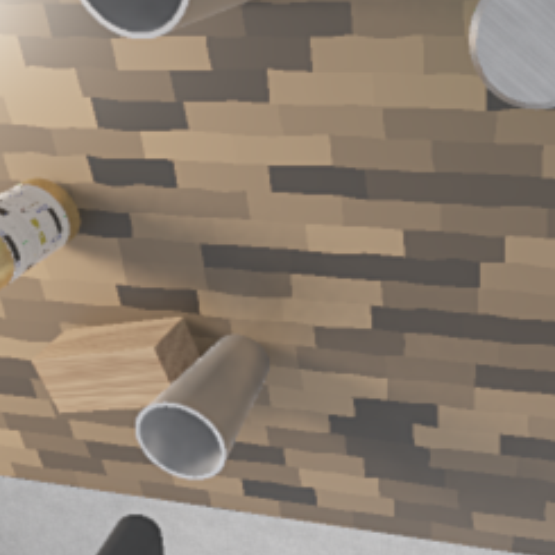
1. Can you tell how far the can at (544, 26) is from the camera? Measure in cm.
34.8 cm
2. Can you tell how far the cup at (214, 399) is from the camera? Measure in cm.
58.4 cm
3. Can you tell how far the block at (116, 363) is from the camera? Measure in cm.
66.2 cm
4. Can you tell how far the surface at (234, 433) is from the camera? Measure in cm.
59.1 cm
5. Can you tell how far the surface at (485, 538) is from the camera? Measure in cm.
67.1 cm
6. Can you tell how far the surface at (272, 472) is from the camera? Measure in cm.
72.9 cm
